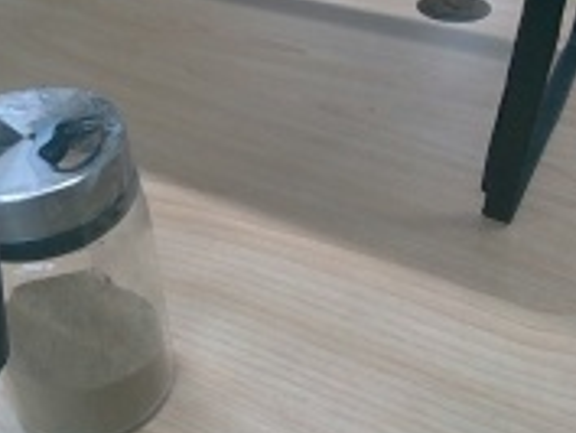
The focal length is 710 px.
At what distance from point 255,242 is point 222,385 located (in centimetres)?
9.1

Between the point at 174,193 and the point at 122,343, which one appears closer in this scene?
the point at 122,343

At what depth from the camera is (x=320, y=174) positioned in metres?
0.41

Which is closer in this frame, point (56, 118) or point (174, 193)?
point (56, 118)

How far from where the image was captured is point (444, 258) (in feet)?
1.16

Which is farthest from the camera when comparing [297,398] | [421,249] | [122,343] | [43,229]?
[421,249]

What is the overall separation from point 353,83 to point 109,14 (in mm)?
239

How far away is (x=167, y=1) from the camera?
0.61 m

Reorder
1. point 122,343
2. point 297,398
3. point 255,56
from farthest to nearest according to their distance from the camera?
point 255,56
point 297,398
point 122,343

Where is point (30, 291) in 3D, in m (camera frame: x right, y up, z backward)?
(-0.075, -0.022, -0.203)

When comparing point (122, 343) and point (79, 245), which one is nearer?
point (79, 245)

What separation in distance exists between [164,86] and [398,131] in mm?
171

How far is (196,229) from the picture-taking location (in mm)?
376

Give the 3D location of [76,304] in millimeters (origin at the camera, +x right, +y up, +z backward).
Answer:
(-65, -27, -214)

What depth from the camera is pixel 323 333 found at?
318 mm

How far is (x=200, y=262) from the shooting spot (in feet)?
1.17

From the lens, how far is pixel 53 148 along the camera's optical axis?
187 millimetres

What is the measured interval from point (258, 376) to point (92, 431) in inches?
2.82

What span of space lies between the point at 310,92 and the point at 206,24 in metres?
0.14

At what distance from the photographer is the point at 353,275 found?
348 millimetres

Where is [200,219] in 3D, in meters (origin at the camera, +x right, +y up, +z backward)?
(-0.048, -0.002, -0.383)

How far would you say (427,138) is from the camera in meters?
0.44

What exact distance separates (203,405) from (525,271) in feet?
0.54
